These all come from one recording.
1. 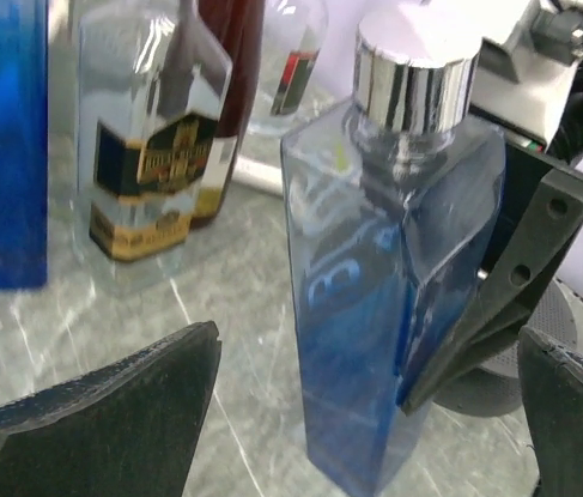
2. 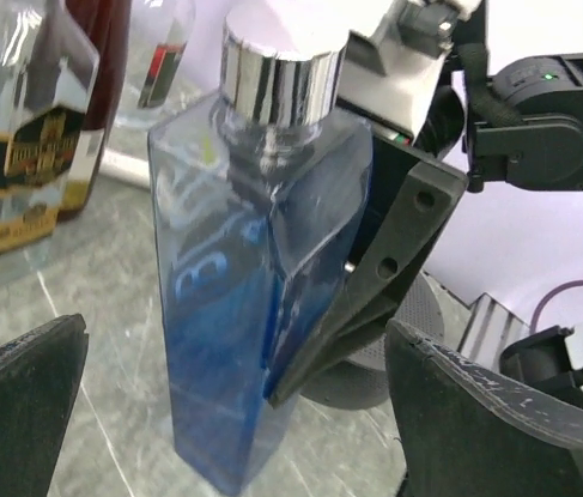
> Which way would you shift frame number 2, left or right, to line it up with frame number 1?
right
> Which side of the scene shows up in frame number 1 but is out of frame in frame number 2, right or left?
left
